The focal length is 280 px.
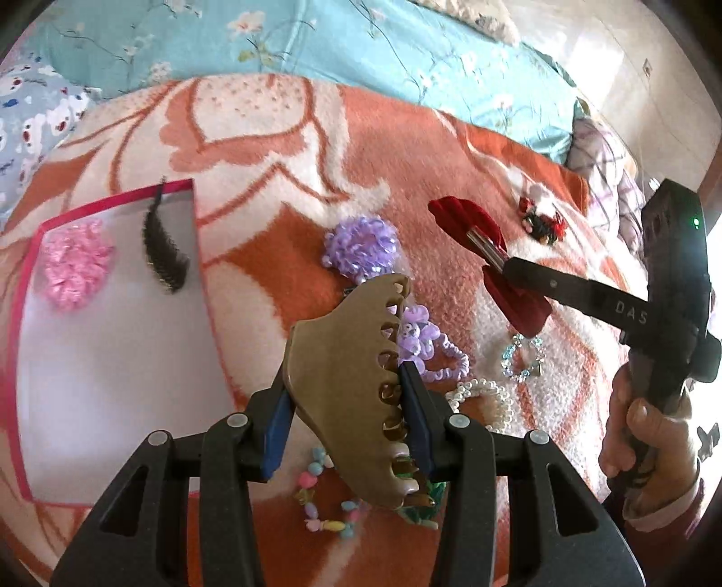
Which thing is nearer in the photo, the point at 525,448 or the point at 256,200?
the point at 525,448

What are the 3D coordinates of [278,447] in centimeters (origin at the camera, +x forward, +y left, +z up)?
(7.9, 2.2, -4.9)

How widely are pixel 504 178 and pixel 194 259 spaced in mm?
520

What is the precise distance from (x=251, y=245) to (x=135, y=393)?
169 millimetres

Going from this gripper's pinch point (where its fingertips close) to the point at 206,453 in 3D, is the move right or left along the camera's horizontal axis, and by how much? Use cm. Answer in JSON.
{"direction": "left", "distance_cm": 3.9}

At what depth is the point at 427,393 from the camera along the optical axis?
95 millimetres

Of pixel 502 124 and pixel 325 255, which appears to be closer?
pixel 325 255

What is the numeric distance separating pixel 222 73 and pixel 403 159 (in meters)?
0.359

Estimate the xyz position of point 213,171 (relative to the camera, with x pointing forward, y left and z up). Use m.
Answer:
(0.291, 0.165, 0.153)

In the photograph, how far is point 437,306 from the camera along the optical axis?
25.6 cm

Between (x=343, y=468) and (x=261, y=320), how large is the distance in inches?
5.87

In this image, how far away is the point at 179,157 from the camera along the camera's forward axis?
28.6 cm

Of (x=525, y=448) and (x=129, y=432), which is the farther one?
(x=129, y=432)

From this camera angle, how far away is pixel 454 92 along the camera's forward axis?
45.2 cm

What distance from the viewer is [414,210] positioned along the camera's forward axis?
34.1 centimetres

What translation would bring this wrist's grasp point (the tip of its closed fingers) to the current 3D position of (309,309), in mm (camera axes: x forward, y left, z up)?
(110, 32, 23)

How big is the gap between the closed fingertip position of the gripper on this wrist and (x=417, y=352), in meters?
0.090

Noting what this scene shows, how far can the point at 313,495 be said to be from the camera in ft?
0.500

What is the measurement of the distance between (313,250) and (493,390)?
211 millimetres

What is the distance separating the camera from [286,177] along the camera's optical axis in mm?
321

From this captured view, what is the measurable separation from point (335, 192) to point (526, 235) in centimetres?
28.7

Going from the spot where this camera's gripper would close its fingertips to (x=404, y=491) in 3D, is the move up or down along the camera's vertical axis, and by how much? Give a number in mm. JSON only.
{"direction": "down", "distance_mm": 37}

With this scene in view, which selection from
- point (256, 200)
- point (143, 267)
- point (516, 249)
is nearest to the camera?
point (143, 267)

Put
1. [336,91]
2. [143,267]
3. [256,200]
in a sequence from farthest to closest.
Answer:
[336,91]
[256,200]
[143,267]

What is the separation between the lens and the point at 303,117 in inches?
14.83

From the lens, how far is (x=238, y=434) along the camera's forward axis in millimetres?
72

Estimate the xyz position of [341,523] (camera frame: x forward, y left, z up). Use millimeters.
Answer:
(141, 4, -152)
